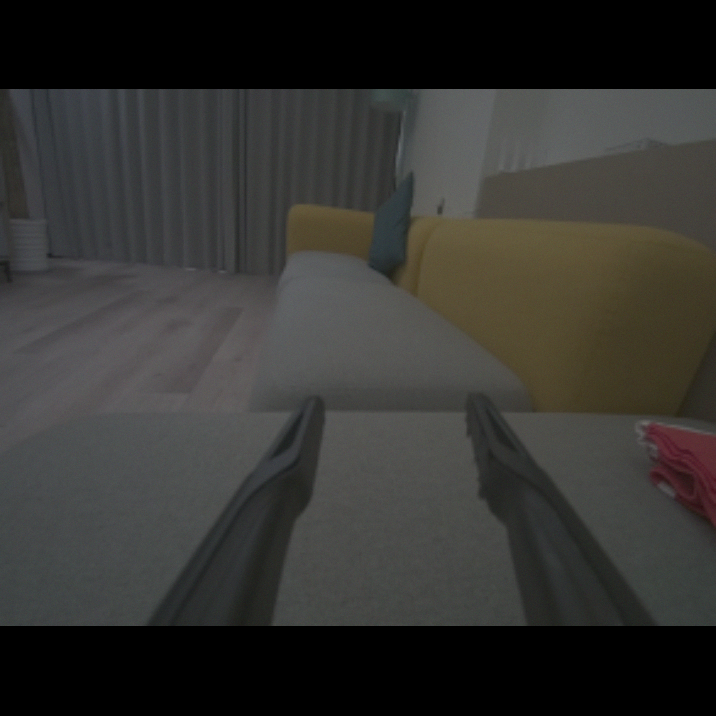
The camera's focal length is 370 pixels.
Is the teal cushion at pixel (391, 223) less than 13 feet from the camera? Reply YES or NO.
YES
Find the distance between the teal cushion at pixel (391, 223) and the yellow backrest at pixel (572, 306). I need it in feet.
4.6
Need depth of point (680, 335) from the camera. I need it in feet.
2.1
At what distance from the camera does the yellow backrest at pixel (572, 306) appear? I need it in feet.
2.2
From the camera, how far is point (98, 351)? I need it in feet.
5.0
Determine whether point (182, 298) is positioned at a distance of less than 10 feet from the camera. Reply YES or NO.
YES
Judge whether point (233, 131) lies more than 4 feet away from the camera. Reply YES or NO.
YES
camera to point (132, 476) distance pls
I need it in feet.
1.1
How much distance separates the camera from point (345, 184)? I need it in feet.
11.6
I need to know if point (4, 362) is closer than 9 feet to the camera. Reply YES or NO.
YES
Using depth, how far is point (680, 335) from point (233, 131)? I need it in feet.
11.9
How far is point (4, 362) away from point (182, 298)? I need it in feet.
3.9
